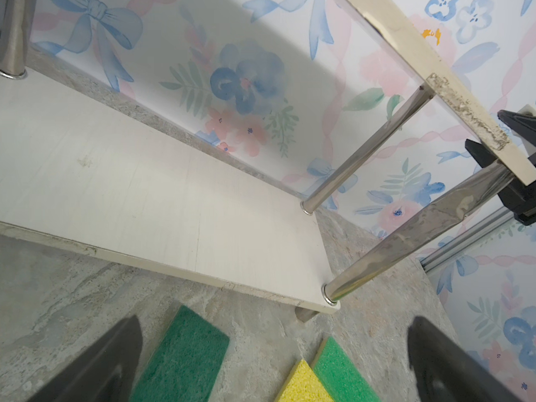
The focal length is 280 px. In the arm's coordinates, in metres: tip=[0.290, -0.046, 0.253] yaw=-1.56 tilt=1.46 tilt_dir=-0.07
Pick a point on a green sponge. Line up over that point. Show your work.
Green sponge: at (173, 387)
Going straight down, the gripper lands: below the image
Gap right in the image ≈ 0.049 m
Gap up in the image ≈ 0.062 m
Image right, in the arm's axes = (cos(yaw), sin(yaw)) = (cos(-1.56), sin(-1.56)) = (0.011, -1.000)
Image up, in the arm's axes = (-sin(yaw), cos(yaw)) = (1.000, 0.011)
Move = gap right × image right + gap up × image up = 0.049 × (0.011, -1.000) + 0.062 × (1.000, 0.011) = (0.063, -0.048) m
Target = tip + move = (0.290, -0.046) + (0.063, -0.048) = (0.353, -0.094) m
Length of the move = √(0.063² + (-0.048)²) = 0.079 m
Lined up before moving (within 0.02 m)? 0.079 ≥ 0.02, so no
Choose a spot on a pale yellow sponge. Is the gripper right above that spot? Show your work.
Pale yellow sponge: at (303, 398)
Going straight down, the gripper lands: below the image
Gap right in the image ≈ 0.215 m
Gap up in the image ≈ 0.087 m
Image right, in the arm's axes = (cos(yaw), sin(yaw)) = (cos(-1.56), sin(-1.56)) = (0.011, -1.000)
Image up, in the arm's axes = (-sin(yaw), cos(yaw)) = (1.000, 0.011)
Move = gap right × image right + gap up × image up = 0.215 × (0.011, -1.000) + 0.087 × (1.000, 0.011) = (0.089, -0.214) m
Target = tip + move = (0.290, -0.046) + (0.089, -0.214) = (0.379, -0.260) m
Length of the move = √(0.089² + (-0.214)²) = 0.232 m
Lined up (within 0.02 m)? 0.232 ≥ 0.02, so no
